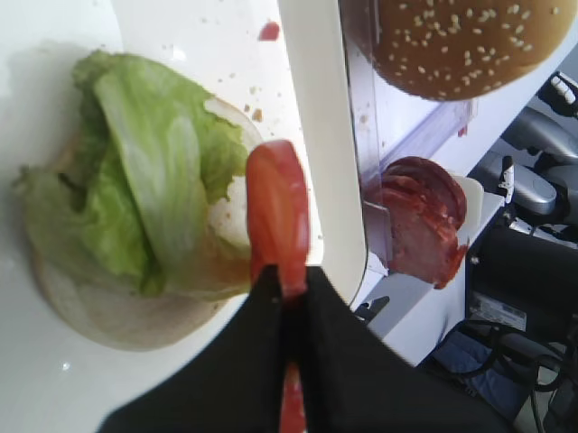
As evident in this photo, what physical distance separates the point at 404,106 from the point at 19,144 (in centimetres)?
22.3

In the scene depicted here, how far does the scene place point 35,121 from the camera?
0.403ft

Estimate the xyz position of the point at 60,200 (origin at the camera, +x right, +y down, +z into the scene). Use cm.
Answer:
(-5.6, 0.1, 10.8)

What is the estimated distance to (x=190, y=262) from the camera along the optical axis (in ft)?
0.42

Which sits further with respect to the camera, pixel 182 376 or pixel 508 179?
pixel 508 179

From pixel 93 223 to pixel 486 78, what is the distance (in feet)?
0.48

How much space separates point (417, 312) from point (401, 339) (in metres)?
0.04

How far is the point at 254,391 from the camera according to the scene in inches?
2.43

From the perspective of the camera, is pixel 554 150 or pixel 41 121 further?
pixel 554 150

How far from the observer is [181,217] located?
121 millimetres

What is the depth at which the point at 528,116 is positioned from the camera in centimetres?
104.5

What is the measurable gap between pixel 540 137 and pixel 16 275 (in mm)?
1138

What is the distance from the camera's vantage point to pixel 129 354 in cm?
17.1

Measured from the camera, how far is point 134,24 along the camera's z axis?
0.14 meters

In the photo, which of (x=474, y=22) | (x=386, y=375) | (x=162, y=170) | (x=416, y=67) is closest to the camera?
(x=386, y=375)

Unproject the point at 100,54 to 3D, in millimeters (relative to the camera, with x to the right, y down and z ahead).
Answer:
(-53, -39, 124)

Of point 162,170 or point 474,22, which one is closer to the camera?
point 162,170

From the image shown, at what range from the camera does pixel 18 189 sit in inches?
4.90

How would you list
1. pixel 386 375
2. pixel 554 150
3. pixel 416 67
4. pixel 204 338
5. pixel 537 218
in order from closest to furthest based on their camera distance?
pixel 386 375 < pixel 416 67 < pixel 204 338 < pixel 537 218 < pixel 554 150

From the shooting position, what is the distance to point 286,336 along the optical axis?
0.352 ft

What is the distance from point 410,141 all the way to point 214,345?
253 mm

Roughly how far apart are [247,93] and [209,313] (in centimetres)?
9.1

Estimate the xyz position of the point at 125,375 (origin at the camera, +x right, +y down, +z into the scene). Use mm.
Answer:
(-64, 70, 174)
